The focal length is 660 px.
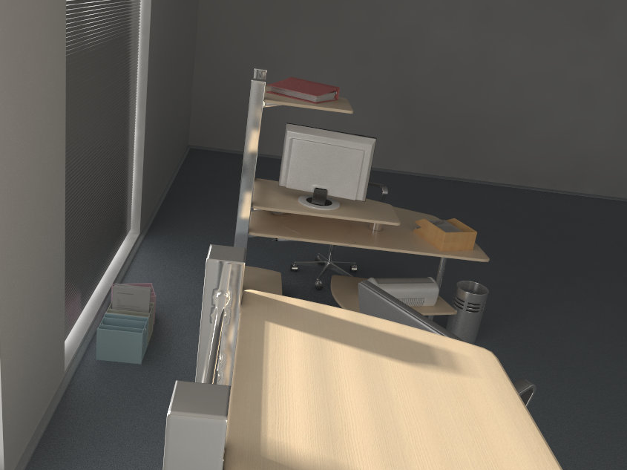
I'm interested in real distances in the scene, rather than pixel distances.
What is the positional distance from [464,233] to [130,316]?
1.97 meters

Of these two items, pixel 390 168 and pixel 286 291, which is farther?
pixel 390 168

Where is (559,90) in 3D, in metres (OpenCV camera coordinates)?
(2.98, -1.75, 8.10)

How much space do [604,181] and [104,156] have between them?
22.2 ft

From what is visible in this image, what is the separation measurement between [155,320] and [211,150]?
171 inches

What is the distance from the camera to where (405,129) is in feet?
26.8

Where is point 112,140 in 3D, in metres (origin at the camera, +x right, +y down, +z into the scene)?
(-1.28, -0.60, 4.16)

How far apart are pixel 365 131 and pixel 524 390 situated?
5.98m

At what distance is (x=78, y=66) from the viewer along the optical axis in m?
3.22

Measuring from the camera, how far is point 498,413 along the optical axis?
1.04 metres

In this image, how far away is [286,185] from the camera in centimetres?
382

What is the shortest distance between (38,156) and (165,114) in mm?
3427

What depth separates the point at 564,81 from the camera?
806cm

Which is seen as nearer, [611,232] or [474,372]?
[474,372]

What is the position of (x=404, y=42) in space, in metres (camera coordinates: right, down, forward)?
(1.07, -2.26, 7.80)

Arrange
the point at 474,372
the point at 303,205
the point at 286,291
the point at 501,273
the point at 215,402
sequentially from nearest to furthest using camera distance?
the point at 215,402, the point at 474,372, the point at 303,205, the point at 286,291, the point at 501,273

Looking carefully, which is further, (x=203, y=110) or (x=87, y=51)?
(x=203, y=110)

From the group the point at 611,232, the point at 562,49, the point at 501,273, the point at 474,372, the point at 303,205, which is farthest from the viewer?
the point at 562,49

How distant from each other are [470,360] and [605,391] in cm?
333

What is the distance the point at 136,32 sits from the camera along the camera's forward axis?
4542 mm

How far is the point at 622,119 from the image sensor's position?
8.27 metres

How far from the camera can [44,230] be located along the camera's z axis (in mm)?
2754

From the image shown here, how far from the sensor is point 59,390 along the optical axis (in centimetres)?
323
